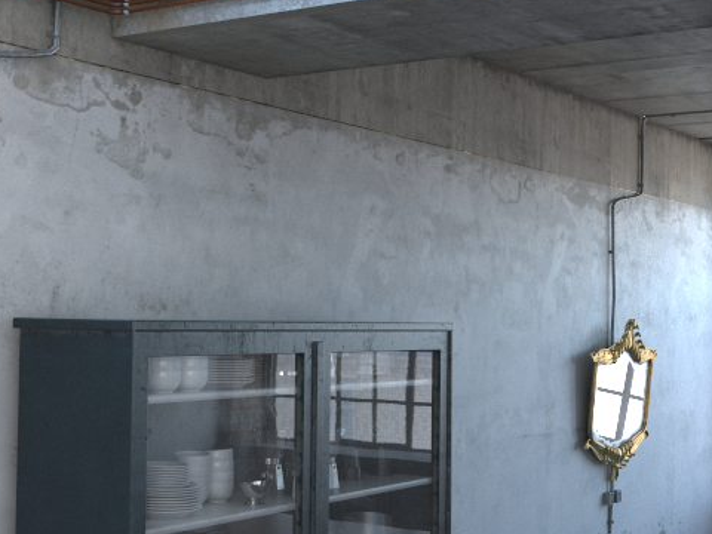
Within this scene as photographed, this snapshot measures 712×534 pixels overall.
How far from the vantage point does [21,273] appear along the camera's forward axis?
4.77 metres

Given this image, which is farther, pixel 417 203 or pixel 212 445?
pixel 417 203

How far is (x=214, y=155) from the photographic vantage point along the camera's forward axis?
5793mm

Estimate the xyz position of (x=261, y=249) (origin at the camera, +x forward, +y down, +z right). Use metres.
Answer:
(6.10, -0.08, -0.44)

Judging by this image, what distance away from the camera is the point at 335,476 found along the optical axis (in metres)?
5.57

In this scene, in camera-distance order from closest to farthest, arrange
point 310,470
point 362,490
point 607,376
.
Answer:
point 310,470
point 362,490
point 607,376

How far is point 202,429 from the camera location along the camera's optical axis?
479 centimetres

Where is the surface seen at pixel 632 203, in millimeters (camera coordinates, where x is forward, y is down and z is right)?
(10289, -479, 2081)

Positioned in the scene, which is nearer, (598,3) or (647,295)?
(598,3)

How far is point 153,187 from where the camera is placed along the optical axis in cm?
543

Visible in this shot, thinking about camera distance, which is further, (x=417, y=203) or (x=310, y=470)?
(x=417, y=203)

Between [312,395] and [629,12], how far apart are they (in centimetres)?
191

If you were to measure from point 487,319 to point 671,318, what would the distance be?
3.38 meters

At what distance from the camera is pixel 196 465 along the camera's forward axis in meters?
4.75

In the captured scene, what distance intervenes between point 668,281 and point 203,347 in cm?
693

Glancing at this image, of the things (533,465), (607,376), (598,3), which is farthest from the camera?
(607,376)

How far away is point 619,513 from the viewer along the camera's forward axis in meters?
9.99

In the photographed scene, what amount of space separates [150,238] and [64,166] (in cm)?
58

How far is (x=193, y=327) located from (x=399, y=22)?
4.55 feet

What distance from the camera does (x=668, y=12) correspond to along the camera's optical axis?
485cm

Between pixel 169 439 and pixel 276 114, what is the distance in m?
2.09

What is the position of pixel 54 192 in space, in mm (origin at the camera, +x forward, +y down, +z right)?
(4922, -286, -1148)

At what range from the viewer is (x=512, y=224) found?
845cm
